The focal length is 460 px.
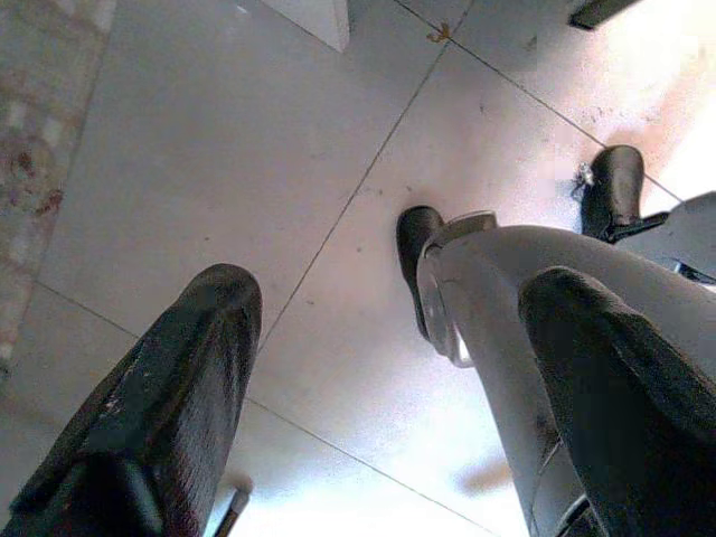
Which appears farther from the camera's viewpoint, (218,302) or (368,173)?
(368,173)

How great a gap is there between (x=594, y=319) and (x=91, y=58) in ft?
2.224

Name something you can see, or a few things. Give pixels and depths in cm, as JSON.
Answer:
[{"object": "pale floor tiles", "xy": [225, 168], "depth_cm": 59.4}]

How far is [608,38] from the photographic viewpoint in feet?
1.826

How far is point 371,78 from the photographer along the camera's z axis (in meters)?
0.567

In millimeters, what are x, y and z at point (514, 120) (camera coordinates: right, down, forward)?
(193, -186, 578)

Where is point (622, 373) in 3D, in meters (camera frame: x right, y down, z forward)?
(0.039, 0.016, 0.069)

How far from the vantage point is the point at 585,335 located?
0.079 m

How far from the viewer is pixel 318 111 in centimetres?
57.6

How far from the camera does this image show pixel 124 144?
0.594 metres

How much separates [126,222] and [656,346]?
661 mm

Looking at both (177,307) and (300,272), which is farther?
(300,272)

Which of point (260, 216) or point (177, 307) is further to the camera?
point (260, 216)

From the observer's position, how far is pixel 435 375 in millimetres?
662

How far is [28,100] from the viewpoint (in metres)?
0.579

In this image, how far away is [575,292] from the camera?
0.291 ft

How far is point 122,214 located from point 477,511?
68.9 centimetres

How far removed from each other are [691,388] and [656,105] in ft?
2.123
